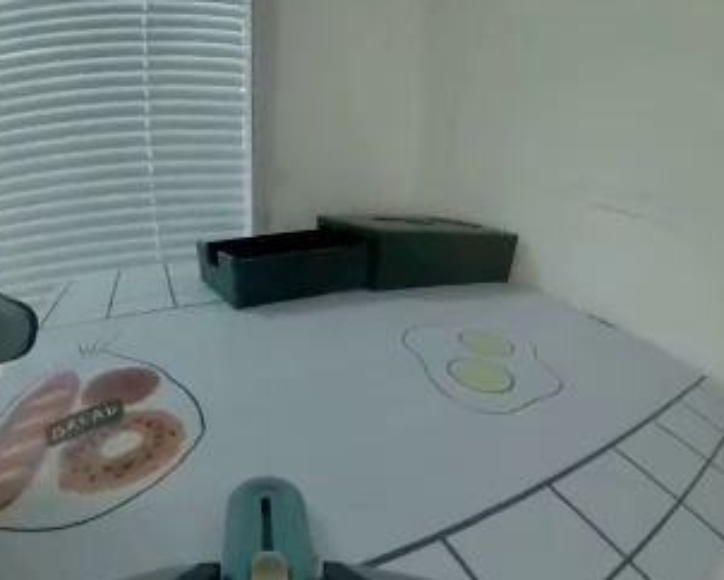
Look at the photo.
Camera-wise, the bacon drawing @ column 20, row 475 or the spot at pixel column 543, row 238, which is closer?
That would be the bacon drawing @ column 20, row 475.
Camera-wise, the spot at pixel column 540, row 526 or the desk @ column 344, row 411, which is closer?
That would be the spot at pixel column 540, row 526.
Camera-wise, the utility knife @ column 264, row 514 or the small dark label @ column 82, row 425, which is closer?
That would be the utility knife.
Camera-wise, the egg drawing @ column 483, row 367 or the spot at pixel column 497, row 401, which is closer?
That would be the spot at pixel column 497, row 401.
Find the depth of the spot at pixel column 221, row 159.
It's 0.546 metres away.
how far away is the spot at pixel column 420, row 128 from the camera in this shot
Depth: 0.666 metres.
